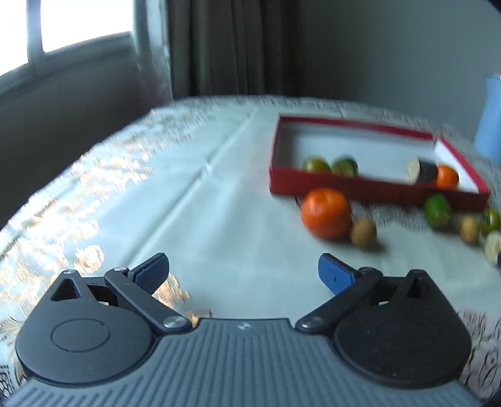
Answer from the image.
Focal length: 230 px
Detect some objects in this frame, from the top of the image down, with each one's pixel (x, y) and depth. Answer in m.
- gray curtain: [184, 48], 0.627 m
- red and white tray: [382, 153], 0.318 m
- green lime: [310, 164], 0.234 m
- green lime: [346, 166], 0.242 m
- green lime: [437, 210], 0.176 m

